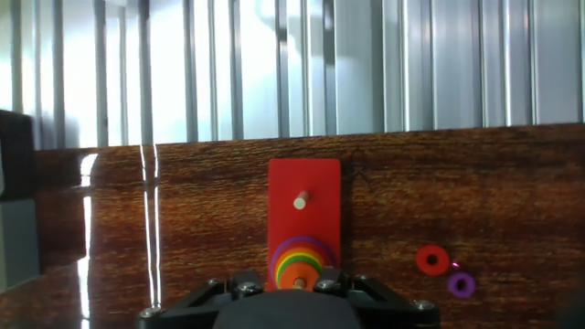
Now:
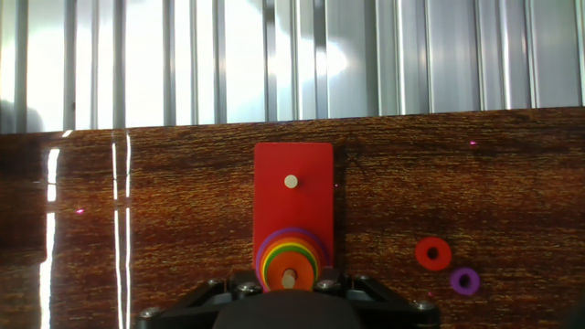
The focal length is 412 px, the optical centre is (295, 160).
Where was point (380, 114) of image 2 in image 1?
[385, 127]
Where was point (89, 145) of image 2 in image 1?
[121, 160]
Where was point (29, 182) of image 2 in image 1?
[69, 193]
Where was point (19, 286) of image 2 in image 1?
[65, 284]
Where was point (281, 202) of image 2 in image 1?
[292, 213]
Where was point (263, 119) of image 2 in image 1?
[277, 132]
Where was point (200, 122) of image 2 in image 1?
[219, 135]
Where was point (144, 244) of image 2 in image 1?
[172, 248]
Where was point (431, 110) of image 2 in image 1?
[434, 126]
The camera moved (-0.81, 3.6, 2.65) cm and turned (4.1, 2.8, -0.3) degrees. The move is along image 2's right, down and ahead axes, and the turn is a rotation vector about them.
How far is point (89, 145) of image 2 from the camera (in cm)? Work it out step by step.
In image 1: (121, 160)
Lens distortion: small
Without the rotation = (121, 160) rotated by (-4.1, -2.8, 0.3) degrees = (96, 189)
Disparity in y = 189 - 145 = 44 px
Pixels from centre = 189 - 160 = 29 px
Depth = (focal length · move down - pixels from centre · move ahead) / disparity = (412 · 3.6 - 29 · 2.65) / 44 = (1483.2 - 76.85) / 44 = 1406.35 / 44 = 32.0 cm
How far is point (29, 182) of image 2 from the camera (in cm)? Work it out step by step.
In image 1: (69, 193)
Lens distortion: small
Without the rotation = (69, 193) rotated by (-4.1, -2.8, 0.3) degrees = (40, 223)
Disparity in y = 223 - 182 = 41 px
Pixels from centre = 223 - 160 = 63 px
Depth = (focal length · move down - pixels from centre · move ahead) / disparity = (412 · 3.6 - 63 · 2.65) / 41 = (1483.2 - 166.95) / 41 = 1316.25 / 41 = 32.1 cm
